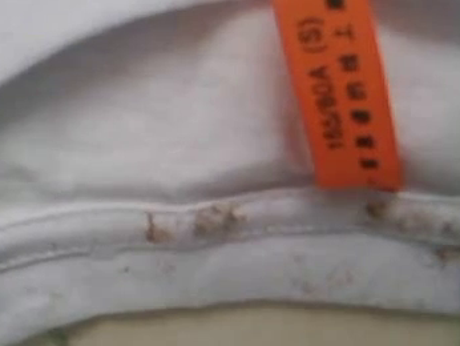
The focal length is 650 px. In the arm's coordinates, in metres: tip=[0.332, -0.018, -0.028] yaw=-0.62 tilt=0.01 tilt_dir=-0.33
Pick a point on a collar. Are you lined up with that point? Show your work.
Collar: at (194, 245)
Spot straight below the gripper: (225, 284)
Gap right in the image ≈ -0.006 m
Gap up in the image ≈ 0.010 m
Image right, in the arm's axes = (cos(yaw), sin(yaw)) = (cos(-0.62), sin(-0.62)) = (0.814, -0.581)
Image up, in the arm's axes = (-sin(yaw), cos(yaw)) = (0.581, 0.814)
Move = gap right × image right + gap up × image up = -0.006 × (0.814, -0.581) + 0.010 × (0.581, 0.814) = (0.001, 0.012) m
New position = tip + move = (0.332, -0.018) + (0.001, 0.012) = (0.333, -0.006) m
Length of the move = √(0.001² + 0.012²) = 0.012 m
Lined up (within 0.02 m)? 0.012 < 0.02, so yes
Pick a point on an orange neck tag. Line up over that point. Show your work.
Orange neck tag: at (332, 59)
Spot straight below the gripper: (225, 284)
Gap right in the image ≈ 0.014 m
Gap up in the image ≈ 0.046 m
Image right, in the arm's axes = (cos(yaw), sin(yaw)) = (cos(-0.62), sin(-0.62)) = (0.814, -0.581)
Image up, in the arm's axes = (-sin(yaw), cos(yaw)) = (0.581, 0.814)
Move = gap right × image right + gap up × image up = 0.014 × (0.814, -0.581) + 0.046 × (0.581, 0.814) = (0.038, 0.029) m
New position = tip + move = (0.332, -0.018) + (0.038, 0.029) = (0.370, 0.011) m
Length of the move = √(0.038² + 0.029²) = 0.048 m
Lined up before the move (within 0.02 m)? 0.048 ≥ 0.02, so no
